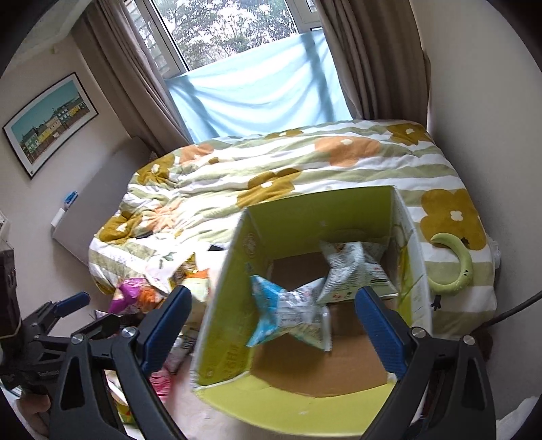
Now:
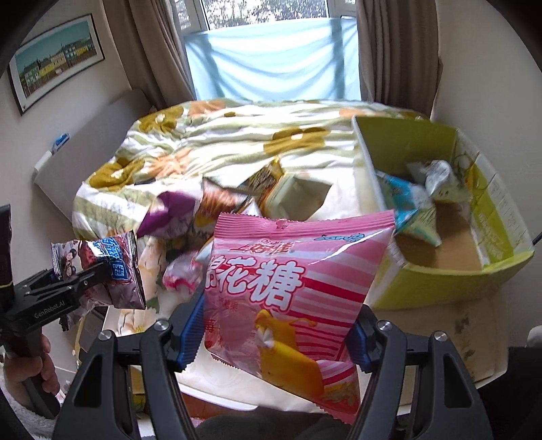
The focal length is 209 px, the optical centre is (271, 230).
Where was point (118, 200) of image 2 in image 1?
[123, 253]
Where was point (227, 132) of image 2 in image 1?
[209, 182]
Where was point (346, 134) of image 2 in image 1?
[317, 172]
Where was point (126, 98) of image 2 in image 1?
[126, 148]
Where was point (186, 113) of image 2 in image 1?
[177, 161]
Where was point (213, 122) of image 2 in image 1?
[199, 171]
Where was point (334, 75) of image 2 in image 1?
[318, 96]
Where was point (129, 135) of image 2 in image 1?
[129, 189]
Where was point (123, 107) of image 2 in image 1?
[124, 158]
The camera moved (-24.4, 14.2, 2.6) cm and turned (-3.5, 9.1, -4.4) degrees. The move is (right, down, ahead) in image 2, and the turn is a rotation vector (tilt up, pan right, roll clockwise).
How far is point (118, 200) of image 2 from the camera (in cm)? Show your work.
Match in image 1: (123, 253)
Lens distortion: too large to triangulate
Depth by eye ≈ 75.0 cm
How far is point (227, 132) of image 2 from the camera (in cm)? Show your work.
Match in image 1: (209, 182)
Lens distortion: too large to triangulate
Depth by eye ≈ 94.4 cm
